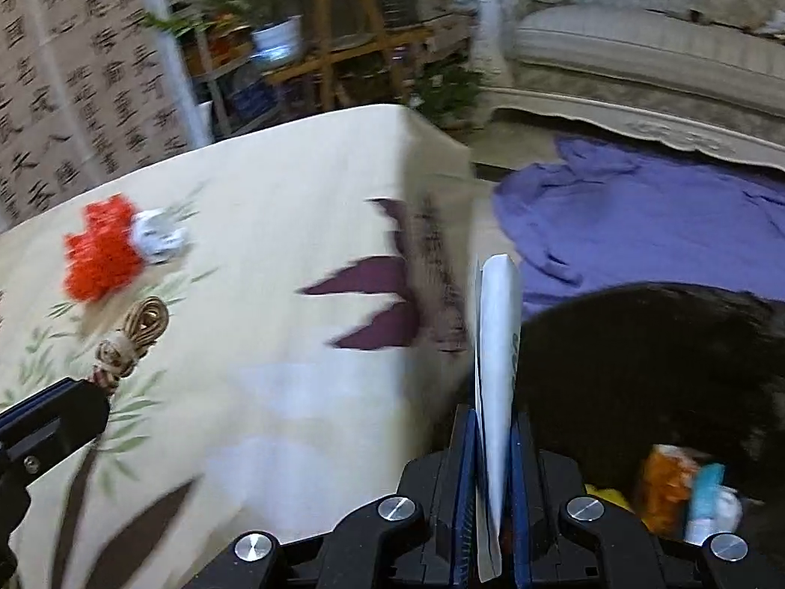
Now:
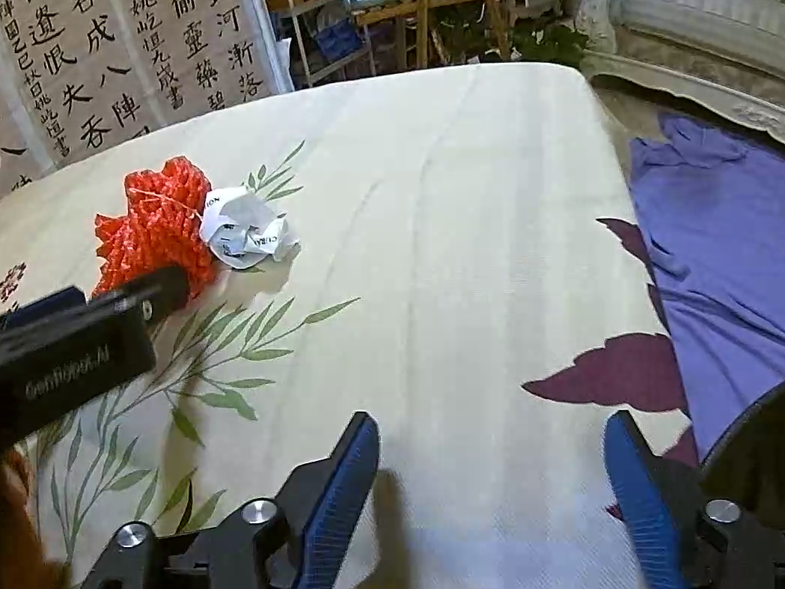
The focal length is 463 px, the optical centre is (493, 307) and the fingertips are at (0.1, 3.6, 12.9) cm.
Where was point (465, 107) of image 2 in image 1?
[307, 144]
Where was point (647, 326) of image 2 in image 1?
[383, 252]
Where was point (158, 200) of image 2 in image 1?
[105, 220]
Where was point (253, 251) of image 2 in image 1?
[164, 248]
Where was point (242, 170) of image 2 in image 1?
[160, 205]
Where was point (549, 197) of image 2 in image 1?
[342, 192]
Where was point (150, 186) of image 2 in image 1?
[101, 212]
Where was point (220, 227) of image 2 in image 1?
[144, 234]
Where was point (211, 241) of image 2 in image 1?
[139, 243]
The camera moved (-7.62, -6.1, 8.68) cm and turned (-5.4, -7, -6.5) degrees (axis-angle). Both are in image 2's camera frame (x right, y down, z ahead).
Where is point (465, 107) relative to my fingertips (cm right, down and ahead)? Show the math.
In image 1: (307, 144)
Lens distortion: too large to triangulate
Estimated depth: about 26.0 cm
Right of the camera: about -1.7 cm
Down from the camera: about -12.0 cm
From the fingertips = (right, down, depth) - fingertips = (-1.7, -12.0, 26.0) - (0.1, 3.6, 12.9) = (-1.8, -15.6, 13.1) cm
Between the fingers? no
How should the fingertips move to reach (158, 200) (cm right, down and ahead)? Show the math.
In image 1: (105, 220)
Lens distortion: too large to triangulate
Estimated depth: about 15.7 cm
Right of the camera: about -14.5 cm
Down from the camera: about -4.6 cm
From the fingertips = (right, down, depth) - fingertips = (-14.5, -4.6, 15.7) - (0.1, 3.6, 12.9) = (-14.6, -8.2, 2.8) cm
Between the fingers? no
